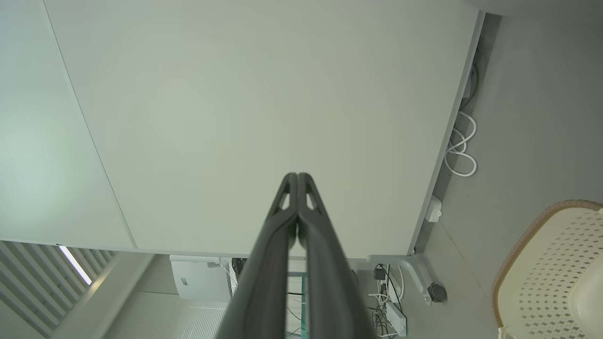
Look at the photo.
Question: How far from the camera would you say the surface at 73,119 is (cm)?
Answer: The surface at 73,119 sits about 71.0 cm away.

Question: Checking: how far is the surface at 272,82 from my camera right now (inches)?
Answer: Estimated at 25.8 in.

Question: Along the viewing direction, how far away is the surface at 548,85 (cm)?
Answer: Somewhere near 46.2 cm.

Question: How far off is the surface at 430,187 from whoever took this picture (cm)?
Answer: Approximately 81.0 cm.

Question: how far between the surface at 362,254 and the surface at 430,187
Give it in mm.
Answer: About 399 mm apart.

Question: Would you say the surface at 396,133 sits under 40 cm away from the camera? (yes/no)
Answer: no

